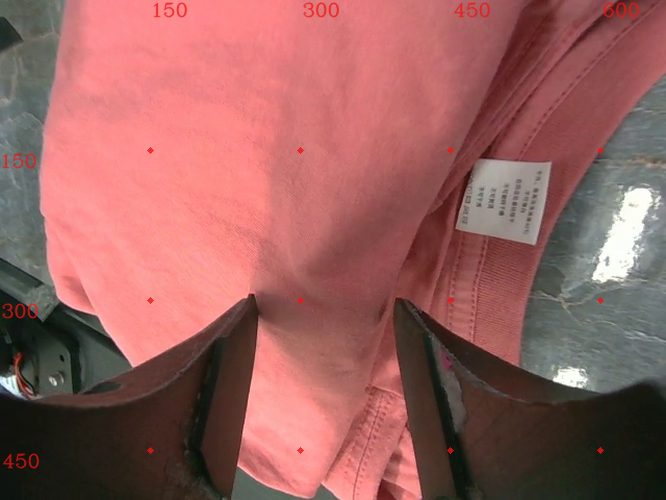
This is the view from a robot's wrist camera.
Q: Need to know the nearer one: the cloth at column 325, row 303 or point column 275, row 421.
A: The cloth at column 325, row 303
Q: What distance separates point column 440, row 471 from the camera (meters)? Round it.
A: 0.09 metres
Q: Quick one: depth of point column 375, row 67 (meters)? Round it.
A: 0.12 metres
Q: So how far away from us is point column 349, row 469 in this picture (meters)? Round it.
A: 0.18 metres
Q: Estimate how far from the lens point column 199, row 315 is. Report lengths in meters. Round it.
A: 0.18 metres
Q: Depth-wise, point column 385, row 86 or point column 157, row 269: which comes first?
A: Point column 385, row 86
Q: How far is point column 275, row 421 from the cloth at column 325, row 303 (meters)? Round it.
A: 0.07 metres
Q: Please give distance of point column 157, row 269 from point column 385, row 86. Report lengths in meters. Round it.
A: 0.13 metres
